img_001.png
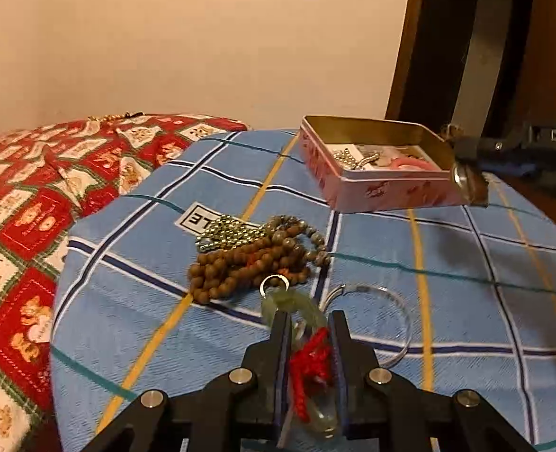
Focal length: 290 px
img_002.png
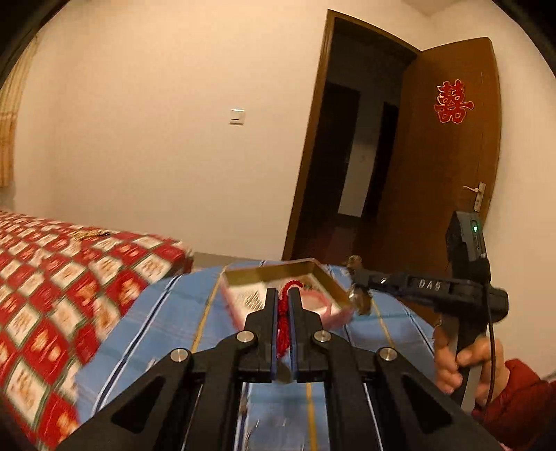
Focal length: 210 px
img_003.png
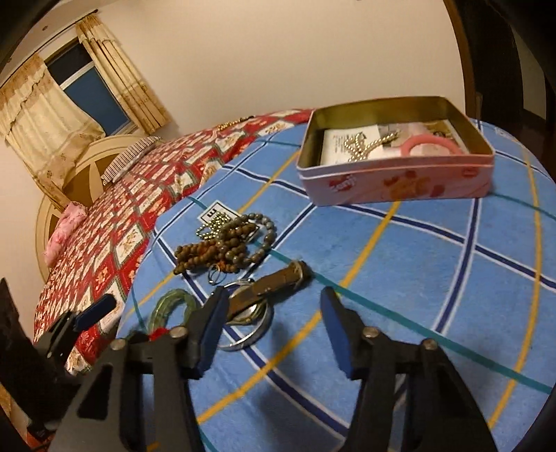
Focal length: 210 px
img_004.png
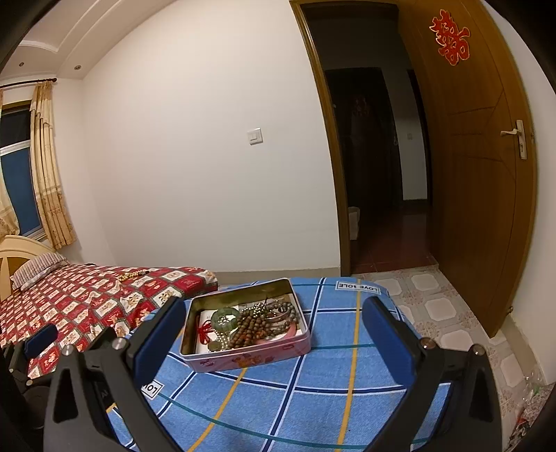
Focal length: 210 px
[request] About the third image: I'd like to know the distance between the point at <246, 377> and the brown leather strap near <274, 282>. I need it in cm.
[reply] 7.4 centimetres.
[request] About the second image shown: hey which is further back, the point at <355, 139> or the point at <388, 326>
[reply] The point at <355, 139>.
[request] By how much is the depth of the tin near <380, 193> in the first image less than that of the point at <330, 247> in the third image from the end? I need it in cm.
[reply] 199.5 centimetres.
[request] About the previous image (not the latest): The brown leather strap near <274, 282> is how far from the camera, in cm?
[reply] 15.5 centimetres.
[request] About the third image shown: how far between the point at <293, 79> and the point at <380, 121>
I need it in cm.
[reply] 128.0 centimetres.
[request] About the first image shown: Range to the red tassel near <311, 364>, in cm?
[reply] 10.2 centimetres.
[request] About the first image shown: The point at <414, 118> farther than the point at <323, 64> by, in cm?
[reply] 142.4 centimetres.
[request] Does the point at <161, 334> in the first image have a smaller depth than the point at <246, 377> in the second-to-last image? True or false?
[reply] False.
